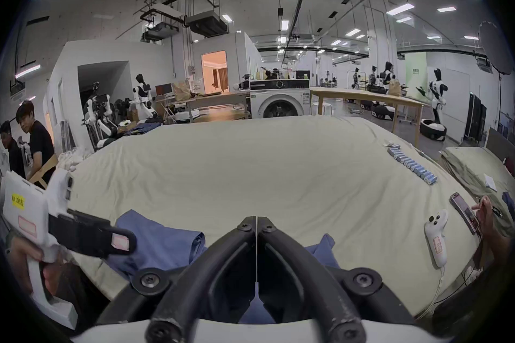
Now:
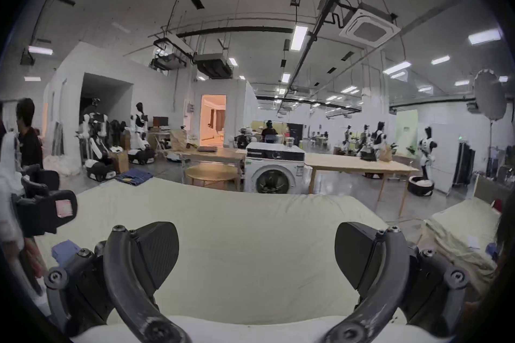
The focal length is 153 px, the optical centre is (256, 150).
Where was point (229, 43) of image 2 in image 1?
[219, 0]
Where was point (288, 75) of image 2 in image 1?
[286, 22]
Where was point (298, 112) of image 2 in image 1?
[304, 61]
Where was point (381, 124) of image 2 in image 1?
[389, 64]
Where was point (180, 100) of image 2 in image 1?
[179, 65]
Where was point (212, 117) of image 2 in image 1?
[216, 77]
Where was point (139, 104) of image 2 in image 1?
[139, 76]
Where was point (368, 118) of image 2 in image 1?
[376, 60]
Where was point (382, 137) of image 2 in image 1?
[391, 77]
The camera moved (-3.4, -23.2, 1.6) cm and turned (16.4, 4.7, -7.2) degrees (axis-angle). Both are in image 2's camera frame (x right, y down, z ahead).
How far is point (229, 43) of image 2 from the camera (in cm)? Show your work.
Same point in image 1: (219, 0)
Lens distortion: too large to triangulate
Depth ~ 617.0 cm
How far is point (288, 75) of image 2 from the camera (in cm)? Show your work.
Same point in image 1: (286, 22)
Lens distortion: too large to triangulate
Depth ~ 629.9 cm
